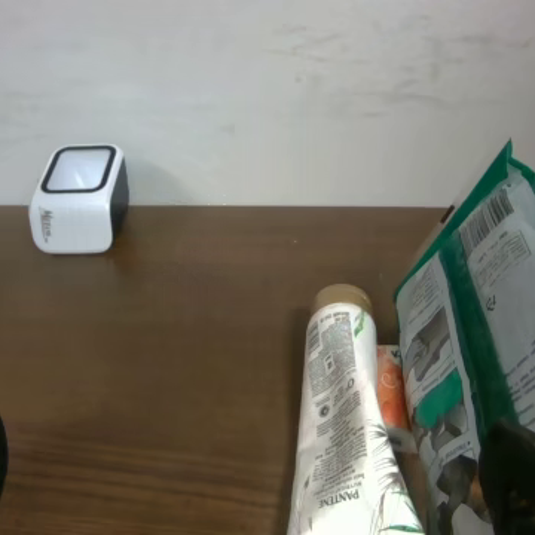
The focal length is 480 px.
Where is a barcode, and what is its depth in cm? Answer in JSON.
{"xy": [494, 210], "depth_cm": 27.2}
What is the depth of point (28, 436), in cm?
31.3
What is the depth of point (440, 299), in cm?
28.9
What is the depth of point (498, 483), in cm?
8.8
